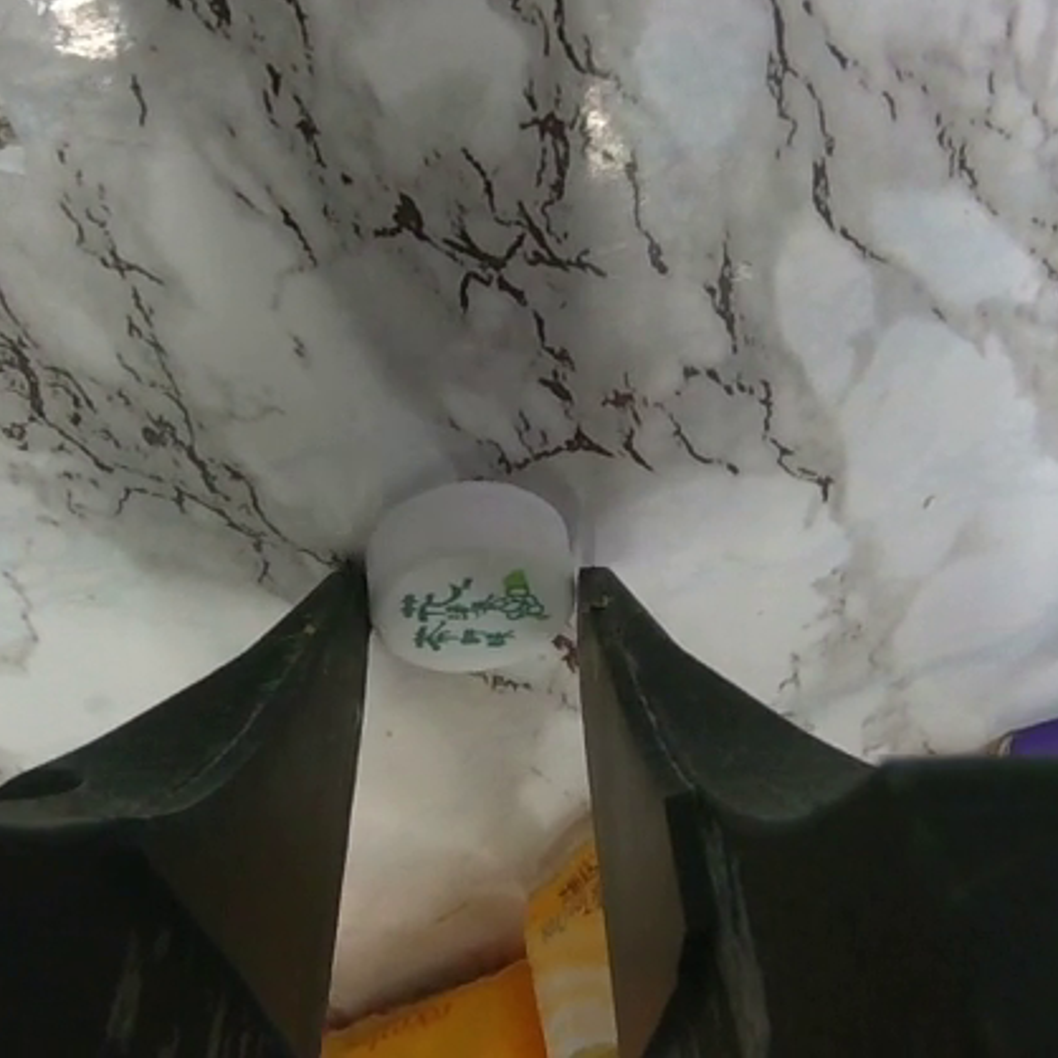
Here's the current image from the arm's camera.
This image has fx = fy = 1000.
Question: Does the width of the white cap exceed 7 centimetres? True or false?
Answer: false

